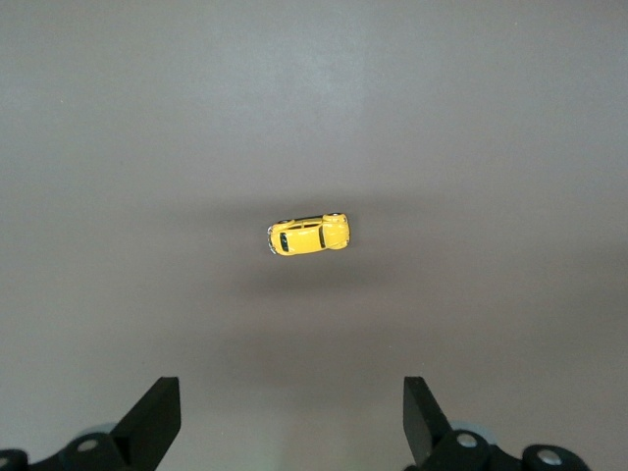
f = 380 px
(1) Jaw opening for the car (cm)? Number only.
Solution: 4.8
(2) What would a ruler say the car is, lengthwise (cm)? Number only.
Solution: 11.0
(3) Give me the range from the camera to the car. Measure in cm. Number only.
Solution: 49.3
